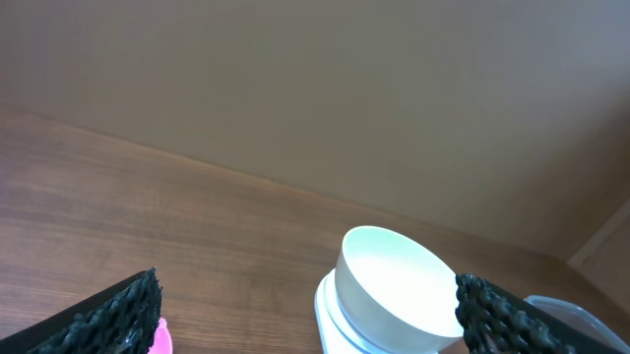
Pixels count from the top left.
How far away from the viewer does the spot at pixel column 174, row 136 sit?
approximately 592 mm
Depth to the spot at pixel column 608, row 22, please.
approximately 604 mm
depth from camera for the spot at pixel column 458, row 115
approximately 653 mm
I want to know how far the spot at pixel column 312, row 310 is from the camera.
approximately 401 mm
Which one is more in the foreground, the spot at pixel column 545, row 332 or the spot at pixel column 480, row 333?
the spot at pixel column 545, row 332
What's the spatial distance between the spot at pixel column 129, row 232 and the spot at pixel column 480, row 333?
approximately 415 mm
